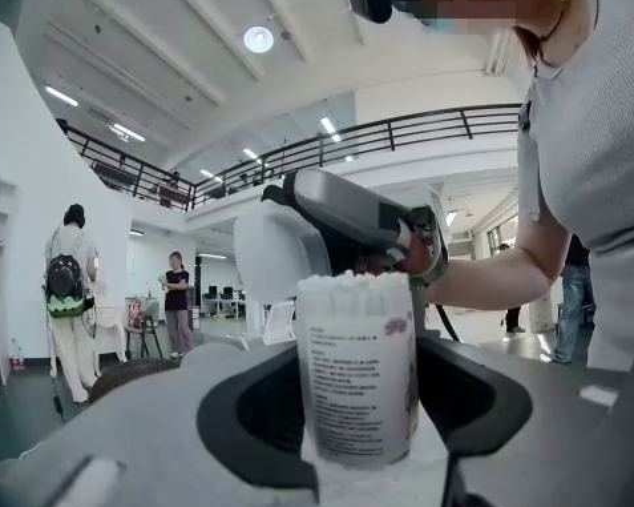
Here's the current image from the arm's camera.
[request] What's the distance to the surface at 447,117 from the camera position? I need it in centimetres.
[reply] 245.7 centimetres.
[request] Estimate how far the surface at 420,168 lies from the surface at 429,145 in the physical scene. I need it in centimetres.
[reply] 38.5 centimetres.
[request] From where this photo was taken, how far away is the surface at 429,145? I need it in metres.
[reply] 2.325 metres.
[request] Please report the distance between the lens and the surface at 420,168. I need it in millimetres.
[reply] 2405 millimetres.
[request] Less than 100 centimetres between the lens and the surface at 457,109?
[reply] Nope.
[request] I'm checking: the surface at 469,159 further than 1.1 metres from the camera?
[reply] Yep.
